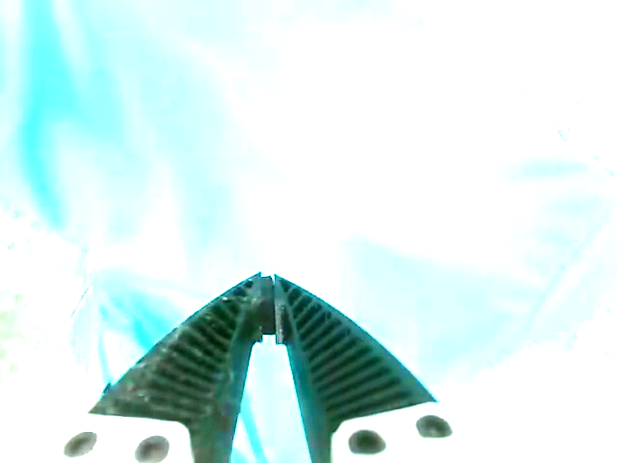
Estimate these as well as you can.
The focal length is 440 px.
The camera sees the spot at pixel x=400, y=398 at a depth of 86mm.
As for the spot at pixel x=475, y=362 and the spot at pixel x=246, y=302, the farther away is the spot at pixel x=475, y=362.
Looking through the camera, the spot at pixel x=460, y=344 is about 185mm away.
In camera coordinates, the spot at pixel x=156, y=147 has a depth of 163mm.
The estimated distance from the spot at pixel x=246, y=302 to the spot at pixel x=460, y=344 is 110mm.
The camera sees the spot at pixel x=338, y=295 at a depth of 178mm.
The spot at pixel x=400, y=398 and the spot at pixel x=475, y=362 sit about 117mm from each other.
